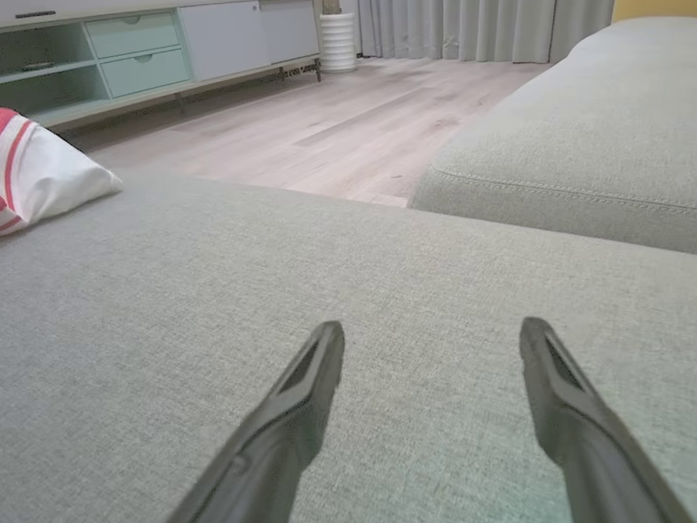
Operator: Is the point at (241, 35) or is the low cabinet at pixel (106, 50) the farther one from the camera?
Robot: I'd go with the point at (241, 35).
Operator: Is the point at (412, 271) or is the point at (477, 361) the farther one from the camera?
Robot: I'd go with the point at (412, 271).
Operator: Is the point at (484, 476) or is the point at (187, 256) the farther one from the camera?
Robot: I'd go with the point at (187, 256).
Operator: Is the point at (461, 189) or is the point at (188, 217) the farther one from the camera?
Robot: I'd go with the point at (461, 189).
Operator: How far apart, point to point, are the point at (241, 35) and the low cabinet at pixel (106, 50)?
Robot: It's about 75.3 cm.
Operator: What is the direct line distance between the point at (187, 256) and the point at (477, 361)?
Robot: About 19.7 cm.
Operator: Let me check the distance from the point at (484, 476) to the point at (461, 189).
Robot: It comes to 42.3 cm.
